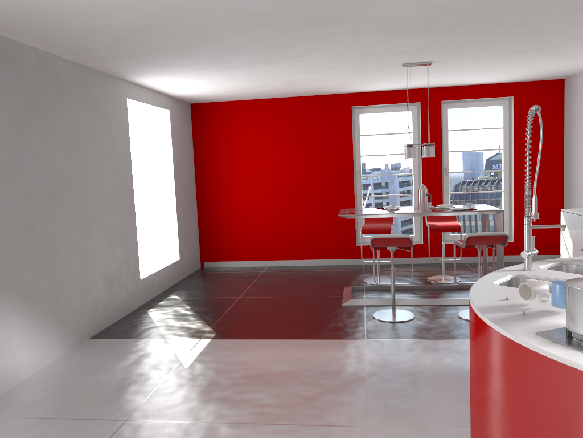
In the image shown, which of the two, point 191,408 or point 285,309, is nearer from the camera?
point 191,408

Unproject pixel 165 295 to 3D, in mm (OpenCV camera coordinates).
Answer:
(-1592, 964, 6403)

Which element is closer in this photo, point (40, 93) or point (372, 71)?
point (40, 93)

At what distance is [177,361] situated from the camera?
4.13m

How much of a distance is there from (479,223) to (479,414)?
5.82 meters

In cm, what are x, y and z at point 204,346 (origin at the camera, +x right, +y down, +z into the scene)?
(-77, 112, 445)

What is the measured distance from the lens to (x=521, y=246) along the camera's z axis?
7436 mm

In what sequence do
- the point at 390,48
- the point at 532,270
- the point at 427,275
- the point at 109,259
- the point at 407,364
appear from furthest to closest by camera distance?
the point at 427,275 > the point at 109,259 > the point at 390,48 > the point at 407,364 > the point at 532,270

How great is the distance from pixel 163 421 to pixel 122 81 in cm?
391

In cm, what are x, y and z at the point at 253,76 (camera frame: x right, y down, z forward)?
(-45, -165, 586)

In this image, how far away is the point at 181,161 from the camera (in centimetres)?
742

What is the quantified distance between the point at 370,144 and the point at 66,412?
5.68m

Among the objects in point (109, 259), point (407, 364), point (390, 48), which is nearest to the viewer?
point (407, 364)

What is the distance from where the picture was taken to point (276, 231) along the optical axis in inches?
311

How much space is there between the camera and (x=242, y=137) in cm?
783

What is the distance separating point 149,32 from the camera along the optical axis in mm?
3856

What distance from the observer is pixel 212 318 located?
208 inches

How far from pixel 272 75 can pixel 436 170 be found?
9.91 feet

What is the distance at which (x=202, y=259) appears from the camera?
813 cm

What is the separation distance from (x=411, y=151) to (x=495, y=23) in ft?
5.63

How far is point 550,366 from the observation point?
168 cm

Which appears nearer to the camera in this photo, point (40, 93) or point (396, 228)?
point (40, 93)

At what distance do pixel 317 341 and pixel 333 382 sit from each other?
85 cm
